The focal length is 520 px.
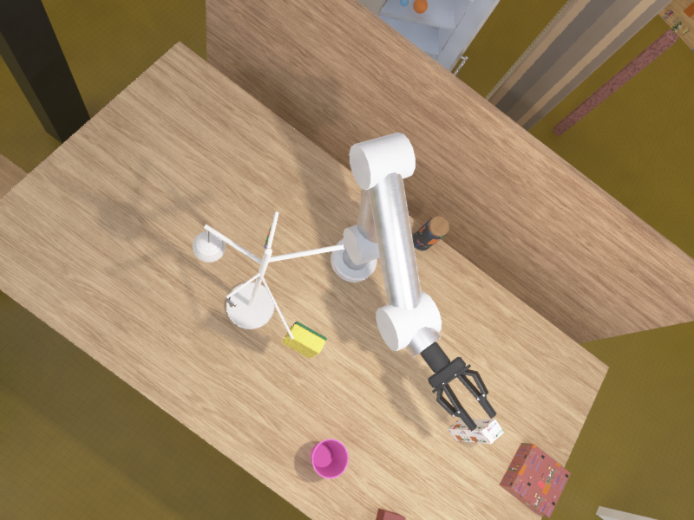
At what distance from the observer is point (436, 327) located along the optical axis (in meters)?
1.116

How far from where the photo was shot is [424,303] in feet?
3.647

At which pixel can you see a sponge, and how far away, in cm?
(304, 340), 104.3 cm

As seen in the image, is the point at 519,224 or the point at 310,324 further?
the point at 519,224

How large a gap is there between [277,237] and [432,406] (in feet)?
2.079

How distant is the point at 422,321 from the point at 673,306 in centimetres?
80.4

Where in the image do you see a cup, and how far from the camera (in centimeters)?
(330, 458), 131.9 centimeters

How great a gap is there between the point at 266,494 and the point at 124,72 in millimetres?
1978

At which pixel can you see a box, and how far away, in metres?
[480, 434], 1.254 metres

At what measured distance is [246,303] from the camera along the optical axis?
136.9 centimetres

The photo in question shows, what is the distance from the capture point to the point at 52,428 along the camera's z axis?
6.393 ft

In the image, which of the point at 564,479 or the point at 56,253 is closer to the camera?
the point at 56,253

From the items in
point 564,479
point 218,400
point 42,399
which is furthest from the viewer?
point 42,399

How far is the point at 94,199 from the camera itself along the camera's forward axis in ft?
4.474

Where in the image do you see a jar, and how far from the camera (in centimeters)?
(430, 233), 143.3 centimeters

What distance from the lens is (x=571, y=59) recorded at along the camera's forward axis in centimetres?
180.3

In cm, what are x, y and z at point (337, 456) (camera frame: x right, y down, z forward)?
(-2.3, 48.9, 129.2)

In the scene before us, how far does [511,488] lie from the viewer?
53.31 inches

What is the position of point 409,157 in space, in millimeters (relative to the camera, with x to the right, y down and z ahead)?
(132, -215, 1087)

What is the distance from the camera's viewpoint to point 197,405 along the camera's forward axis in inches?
50.54

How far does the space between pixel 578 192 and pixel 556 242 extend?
232mm
